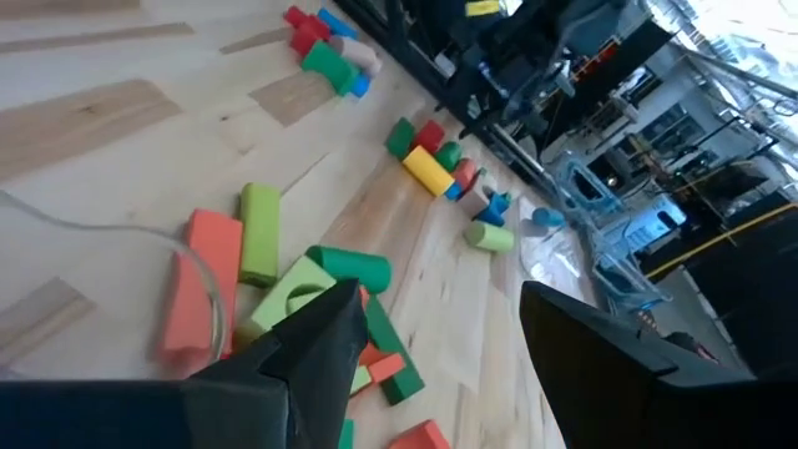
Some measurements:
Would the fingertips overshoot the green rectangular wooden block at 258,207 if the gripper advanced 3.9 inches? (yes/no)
no
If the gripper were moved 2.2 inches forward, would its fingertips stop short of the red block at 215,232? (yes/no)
yes
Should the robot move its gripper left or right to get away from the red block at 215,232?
right
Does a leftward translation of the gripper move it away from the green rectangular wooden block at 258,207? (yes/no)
no
